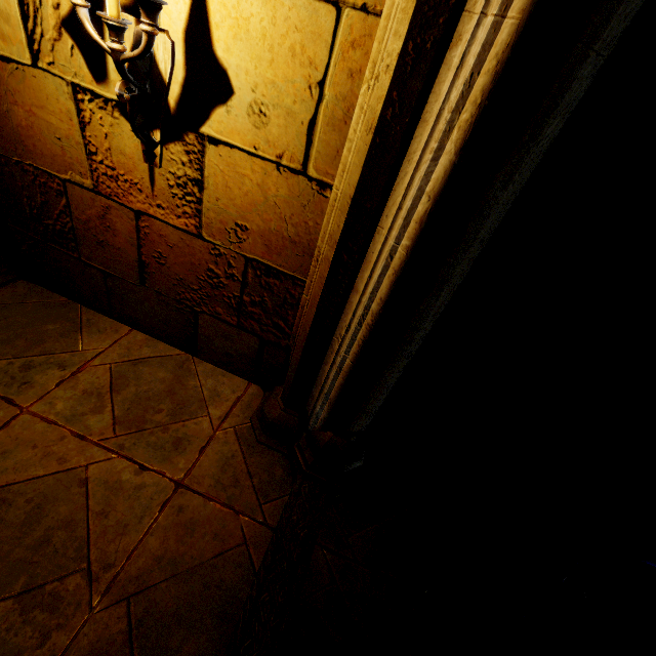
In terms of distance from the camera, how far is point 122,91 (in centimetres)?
151

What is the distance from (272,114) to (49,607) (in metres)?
2.56

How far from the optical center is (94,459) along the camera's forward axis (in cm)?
205

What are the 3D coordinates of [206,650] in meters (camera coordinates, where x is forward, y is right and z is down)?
(1.59, -0.59, 1.56)

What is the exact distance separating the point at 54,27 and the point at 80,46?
0.47 feet

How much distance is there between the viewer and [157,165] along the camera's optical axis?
6.12 ft

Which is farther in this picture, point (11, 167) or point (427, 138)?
point (11, 167)

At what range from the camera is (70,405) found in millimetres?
2248

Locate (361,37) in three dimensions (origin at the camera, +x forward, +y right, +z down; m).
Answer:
(1.30, 0.13, -1.15)

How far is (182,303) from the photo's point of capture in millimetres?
2494

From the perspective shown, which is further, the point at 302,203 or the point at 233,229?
the point at 233,229

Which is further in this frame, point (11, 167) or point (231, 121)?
point (11, 167)

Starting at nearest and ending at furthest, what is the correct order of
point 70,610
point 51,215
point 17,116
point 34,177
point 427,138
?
1. point 427,138
2. point 70,610
3. point 17,116
4. point 34,177
5. point 51,215

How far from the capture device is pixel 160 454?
7.14 feet

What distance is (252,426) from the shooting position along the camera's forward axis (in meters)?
2.49

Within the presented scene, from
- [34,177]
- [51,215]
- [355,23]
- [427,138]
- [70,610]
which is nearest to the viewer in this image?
[427,138]

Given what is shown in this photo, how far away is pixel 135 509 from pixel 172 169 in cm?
199

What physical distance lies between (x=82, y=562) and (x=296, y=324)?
1714mm

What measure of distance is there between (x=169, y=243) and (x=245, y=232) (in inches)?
24.0

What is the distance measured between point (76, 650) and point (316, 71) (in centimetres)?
277

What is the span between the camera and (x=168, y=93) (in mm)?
1645

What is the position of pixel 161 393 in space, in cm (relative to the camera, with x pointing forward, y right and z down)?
(250, -127, 50)

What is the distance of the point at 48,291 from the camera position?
291 centimetres
